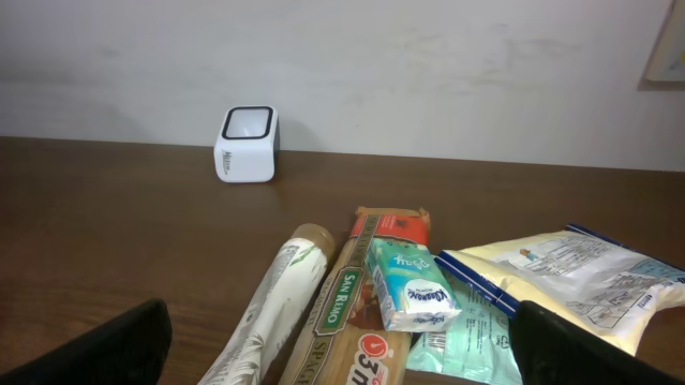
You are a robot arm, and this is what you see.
> Tell me the distance from the viewpoint to the surface at x=591, y=270. [cm] A rough figure will do.
Close to 30 cm.
> Please report the distance between the lens and the long spaghetti pack located at x=353, y=310. [cm] A rough figure will do.
Maybe 27 cm.
> Now determine: the small teal tissue pack located at x=407, y=283 or the pale wall located at x=429, y=73, which is farther from the camera?
The pale wall is the more distant one.
> What's the distance to the surface at x=507, y=328 from the camera position in cm? A rough figure will do.
It's about 25 cm away.
> Depth to the white tube located at x=267, y=310, please. [cm] A rough figure will do.
I'd estimate 26 cm.
> please estimate depth for the white scanner located at x=246, y=144
[cm] A rough figure will do.
Maybe 52 cm.
